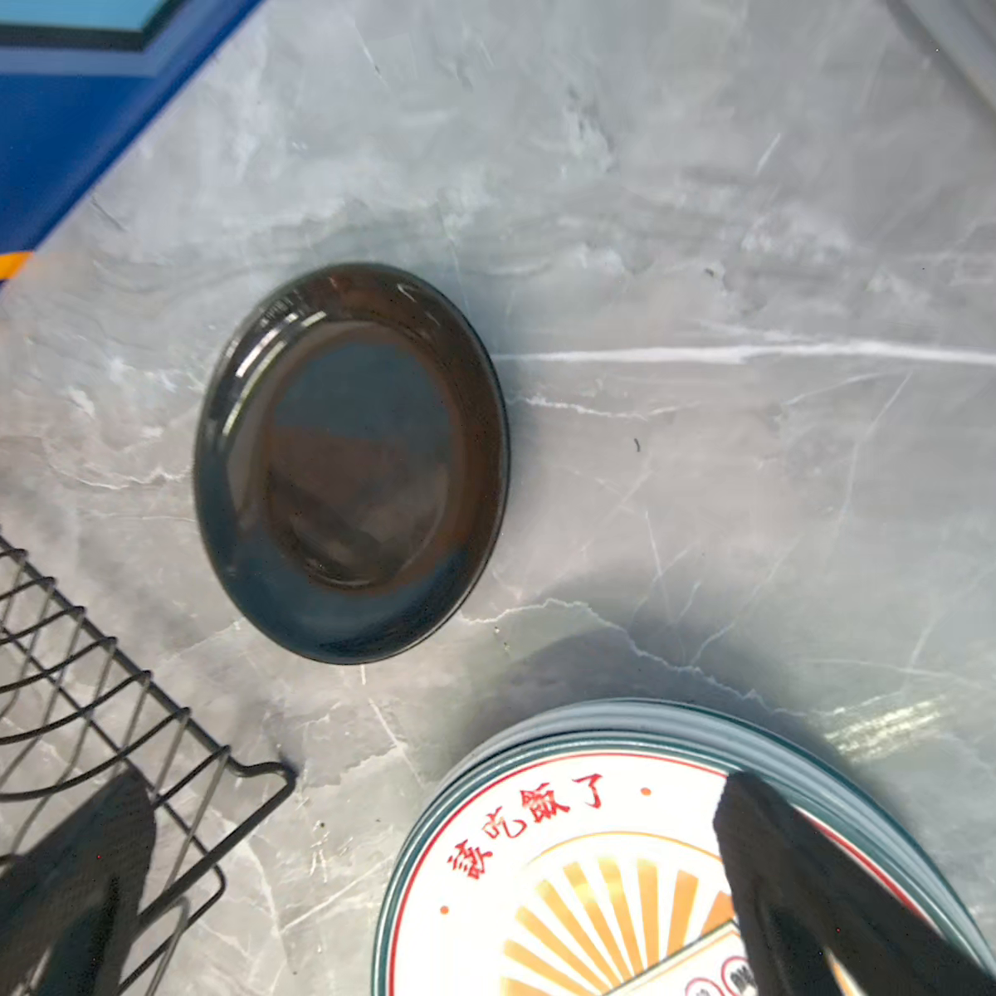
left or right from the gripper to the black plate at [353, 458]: left
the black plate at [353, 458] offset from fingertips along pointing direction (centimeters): 16.0
